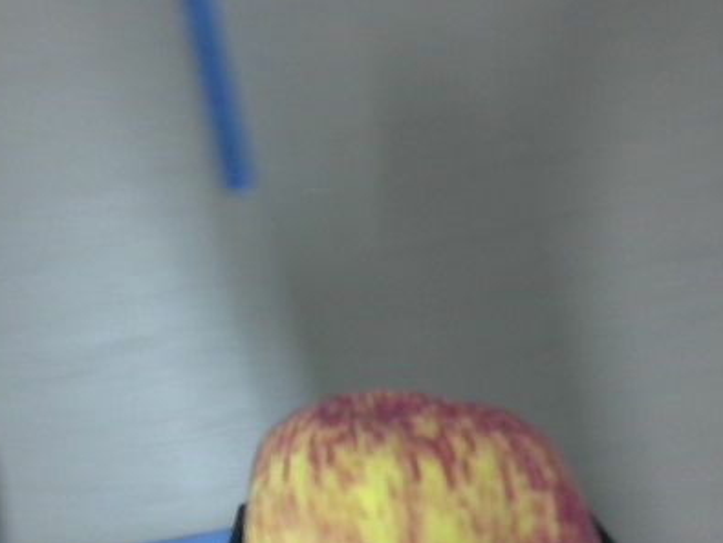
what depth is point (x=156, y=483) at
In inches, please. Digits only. 11.0
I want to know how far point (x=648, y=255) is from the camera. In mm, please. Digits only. 261
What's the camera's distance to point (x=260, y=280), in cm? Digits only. 26.0
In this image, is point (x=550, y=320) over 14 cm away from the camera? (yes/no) Yes.
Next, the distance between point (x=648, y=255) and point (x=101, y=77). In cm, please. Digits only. 17.3
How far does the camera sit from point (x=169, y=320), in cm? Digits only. 26.6
